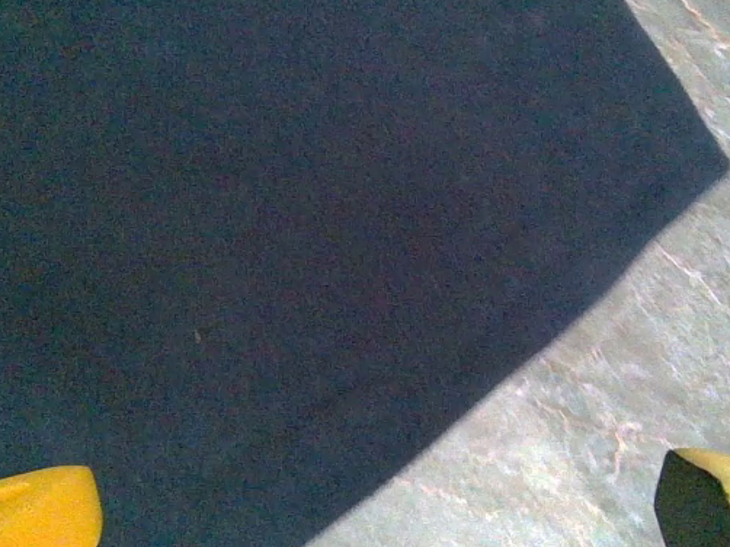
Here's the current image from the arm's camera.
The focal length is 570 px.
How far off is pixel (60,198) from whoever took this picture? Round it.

Approximately 17 centimetres

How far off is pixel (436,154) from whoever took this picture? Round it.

Approximately 19 centimetres

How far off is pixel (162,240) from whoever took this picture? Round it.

Approximately 18 centimetres

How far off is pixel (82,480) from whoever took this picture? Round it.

Approximately 9 centimetres

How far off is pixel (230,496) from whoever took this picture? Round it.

Approximately 18 centimetres

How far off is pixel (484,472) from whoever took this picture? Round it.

Approximately 20 centimetres

